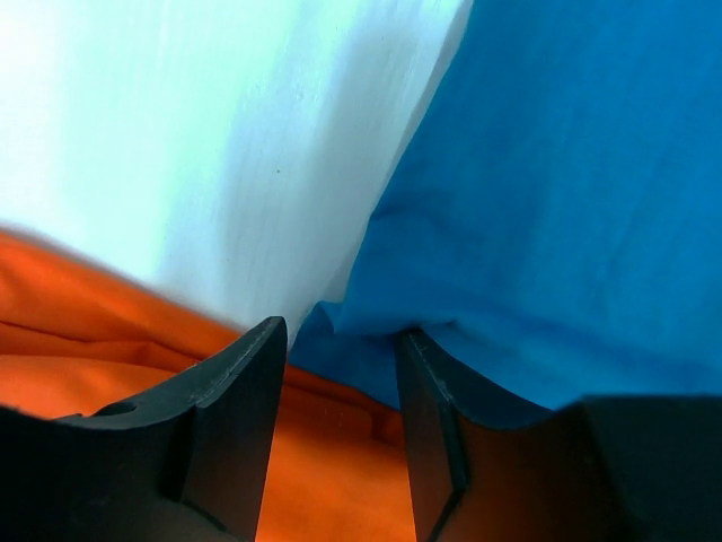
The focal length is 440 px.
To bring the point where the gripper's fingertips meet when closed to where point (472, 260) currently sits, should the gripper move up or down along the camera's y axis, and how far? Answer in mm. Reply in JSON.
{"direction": "up", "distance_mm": 22}

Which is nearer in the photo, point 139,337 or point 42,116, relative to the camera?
point 42,116

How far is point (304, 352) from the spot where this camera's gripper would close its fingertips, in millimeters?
16

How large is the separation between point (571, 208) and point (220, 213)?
0.10m

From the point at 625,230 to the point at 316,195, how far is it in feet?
0.30

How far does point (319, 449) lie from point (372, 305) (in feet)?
0.17

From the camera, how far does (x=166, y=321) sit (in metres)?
0.15

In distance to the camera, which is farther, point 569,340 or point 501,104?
point 569,340

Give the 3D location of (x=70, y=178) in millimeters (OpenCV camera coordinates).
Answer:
(-91, -32, 139)

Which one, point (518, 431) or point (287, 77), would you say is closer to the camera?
point (518, 431)

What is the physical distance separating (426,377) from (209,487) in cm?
4.6

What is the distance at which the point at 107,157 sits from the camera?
0.14 metres

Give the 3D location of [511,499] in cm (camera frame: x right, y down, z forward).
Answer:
(1.8, 2.6, 5.1)

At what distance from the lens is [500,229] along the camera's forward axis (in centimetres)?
12.9

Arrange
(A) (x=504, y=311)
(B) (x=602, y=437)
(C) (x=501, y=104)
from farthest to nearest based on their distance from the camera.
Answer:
(A) (x=504, y=311)
(C) (x=501, y=104)
(B) (x=602, y=437)

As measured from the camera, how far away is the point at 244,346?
11.4 cm

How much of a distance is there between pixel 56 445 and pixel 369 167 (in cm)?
10.5

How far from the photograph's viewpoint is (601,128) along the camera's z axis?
0.378ft

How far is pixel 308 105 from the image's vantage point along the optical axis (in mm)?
123

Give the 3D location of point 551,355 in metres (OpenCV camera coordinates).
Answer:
(0.064, 0.025, 0.145)

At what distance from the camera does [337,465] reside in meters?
0.15

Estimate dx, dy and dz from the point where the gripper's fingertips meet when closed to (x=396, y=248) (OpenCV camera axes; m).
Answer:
(0.018, -0.026, -0.013)

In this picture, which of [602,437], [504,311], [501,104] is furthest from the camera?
[504,311]

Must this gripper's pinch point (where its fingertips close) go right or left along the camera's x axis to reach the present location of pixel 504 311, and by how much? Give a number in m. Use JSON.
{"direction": "right", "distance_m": 0.053}

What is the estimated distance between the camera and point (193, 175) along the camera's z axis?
13.5 cm

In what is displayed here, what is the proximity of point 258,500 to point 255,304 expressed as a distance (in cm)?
6.3

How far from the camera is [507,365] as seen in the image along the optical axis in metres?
0.15
